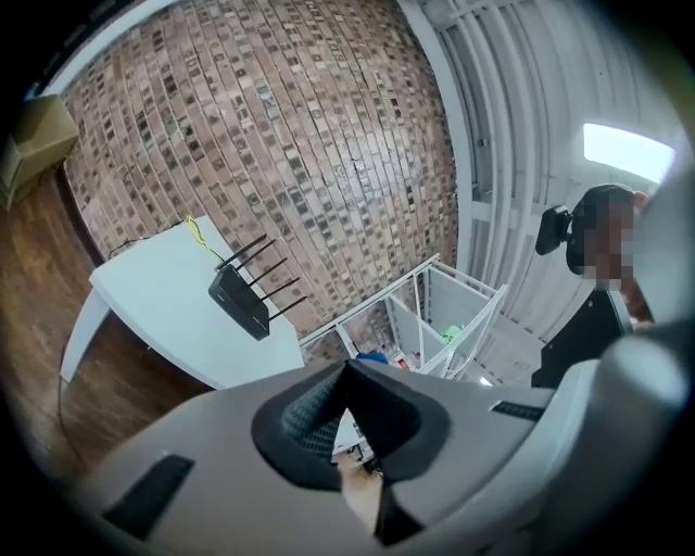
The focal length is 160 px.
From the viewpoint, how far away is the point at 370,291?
119.9cm

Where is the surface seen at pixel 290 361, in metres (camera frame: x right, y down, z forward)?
(-0.253, 0.386, 0.675)

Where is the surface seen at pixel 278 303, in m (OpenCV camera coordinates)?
(-0.400, 0.162, 0.922)

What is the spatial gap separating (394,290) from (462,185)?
3.663 feet

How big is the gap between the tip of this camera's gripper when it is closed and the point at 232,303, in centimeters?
46.4

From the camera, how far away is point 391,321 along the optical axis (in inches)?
55.72

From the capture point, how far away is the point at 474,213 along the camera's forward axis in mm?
1358

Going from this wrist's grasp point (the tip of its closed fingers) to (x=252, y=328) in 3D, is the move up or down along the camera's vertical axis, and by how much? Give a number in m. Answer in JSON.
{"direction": "down", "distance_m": 0.119}

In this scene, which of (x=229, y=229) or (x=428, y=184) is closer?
(x=229, y=229)

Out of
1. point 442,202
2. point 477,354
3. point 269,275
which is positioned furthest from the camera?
point 477,354

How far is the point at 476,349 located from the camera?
1.164 metres

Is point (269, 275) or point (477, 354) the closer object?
point (269, 275)

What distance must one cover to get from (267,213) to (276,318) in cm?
53.3

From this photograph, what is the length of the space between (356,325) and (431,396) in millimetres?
1301

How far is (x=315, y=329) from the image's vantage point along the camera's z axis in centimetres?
113.2

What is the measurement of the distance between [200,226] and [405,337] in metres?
1.547

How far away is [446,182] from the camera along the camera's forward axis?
3.531 ft

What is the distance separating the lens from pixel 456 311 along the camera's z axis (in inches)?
47.92

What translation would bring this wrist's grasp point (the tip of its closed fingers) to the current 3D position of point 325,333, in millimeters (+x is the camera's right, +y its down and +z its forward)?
(-154, 347, 984)

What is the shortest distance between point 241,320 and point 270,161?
669mm

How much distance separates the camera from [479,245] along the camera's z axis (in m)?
1.855

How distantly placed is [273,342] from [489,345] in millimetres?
3620

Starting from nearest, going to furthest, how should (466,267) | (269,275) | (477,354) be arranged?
(269,275)
(466,267)
(477,354)

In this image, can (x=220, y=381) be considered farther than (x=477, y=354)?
No

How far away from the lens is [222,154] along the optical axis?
0.503 metres

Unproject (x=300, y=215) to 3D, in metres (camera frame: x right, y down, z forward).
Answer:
(-0.228, -0.300, 0.771)

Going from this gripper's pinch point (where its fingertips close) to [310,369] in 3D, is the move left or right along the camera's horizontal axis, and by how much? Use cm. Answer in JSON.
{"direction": "left", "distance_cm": 2.9}
